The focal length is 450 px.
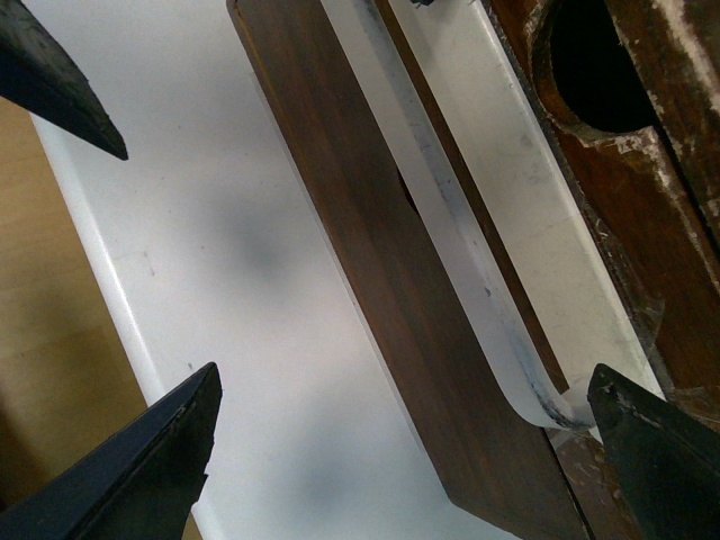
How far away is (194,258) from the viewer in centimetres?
24.9

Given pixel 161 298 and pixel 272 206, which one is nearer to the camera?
pixel 161 298

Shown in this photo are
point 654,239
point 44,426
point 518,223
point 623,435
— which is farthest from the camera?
point 44,426

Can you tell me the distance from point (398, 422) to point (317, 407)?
5.3cm

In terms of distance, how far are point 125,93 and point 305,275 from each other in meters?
0.146

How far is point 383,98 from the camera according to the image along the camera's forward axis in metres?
0.119

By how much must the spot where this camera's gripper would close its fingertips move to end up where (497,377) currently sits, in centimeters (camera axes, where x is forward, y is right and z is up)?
(2.2, 3.0, -0.6)

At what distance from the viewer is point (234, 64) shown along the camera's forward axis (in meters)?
0.283

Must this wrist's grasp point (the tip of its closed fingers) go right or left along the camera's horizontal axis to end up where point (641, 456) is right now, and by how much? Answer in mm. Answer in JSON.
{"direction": "right", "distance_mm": 46}

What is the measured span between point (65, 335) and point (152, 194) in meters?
0.805

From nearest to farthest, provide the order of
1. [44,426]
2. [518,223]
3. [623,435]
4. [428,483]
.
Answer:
[623,435]
[518,223]
[428,483]
[44,426]

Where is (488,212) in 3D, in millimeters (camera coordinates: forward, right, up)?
(138, 40, 20)

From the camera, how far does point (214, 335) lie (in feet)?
0.801

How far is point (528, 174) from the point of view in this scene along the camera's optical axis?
12.6 centimetres

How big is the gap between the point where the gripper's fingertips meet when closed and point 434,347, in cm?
12.1

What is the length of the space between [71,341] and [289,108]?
0.851 metres

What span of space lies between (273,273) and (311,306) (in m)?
0.029

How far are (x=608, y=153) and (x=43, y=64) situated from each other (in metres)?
0.126

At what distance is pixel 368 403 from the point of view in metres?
0.269

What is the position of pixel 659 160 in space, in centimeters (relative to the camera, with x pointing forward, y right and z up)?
(10.3, 7.0, 2.7)

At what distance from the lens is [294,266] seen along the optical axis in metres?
0.270

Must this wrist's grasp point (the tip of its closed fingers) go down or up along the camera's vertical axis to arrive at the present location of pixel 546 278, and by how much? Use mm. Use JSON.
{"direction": "up", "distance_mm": 22}

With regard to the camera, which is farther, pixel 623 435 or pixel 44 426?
pixel 44 426

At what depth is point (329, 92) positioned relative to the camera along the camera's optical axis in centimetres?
21.6

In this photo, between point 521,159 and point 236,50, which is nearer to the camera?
point 521,159

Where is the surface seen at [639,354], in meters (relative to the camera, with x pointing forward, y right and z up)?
(0.120, 0.076, -0.022)

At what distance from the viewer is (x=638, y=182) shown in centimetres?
10.8
